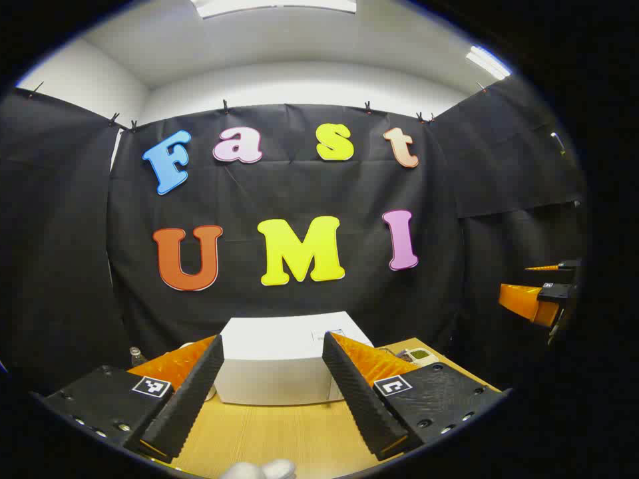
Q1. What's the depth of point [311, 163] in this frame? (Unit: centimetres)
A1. I'd say 86.9 centimetres.

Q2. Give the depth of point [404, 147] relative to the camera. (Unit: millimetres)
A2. About 986 millimetres from the camera.

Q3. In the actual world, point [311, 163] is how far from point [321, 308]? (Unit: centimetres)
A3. Estimated: 69.1 centimetres.

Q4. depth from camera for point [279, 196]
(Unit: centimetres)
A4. That's 82.8 centimetres.

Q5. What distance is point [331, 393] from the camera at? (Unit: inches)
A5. It's 16.2 inches away.

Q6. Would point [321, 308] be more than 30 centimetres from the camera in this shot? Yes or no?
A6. yes

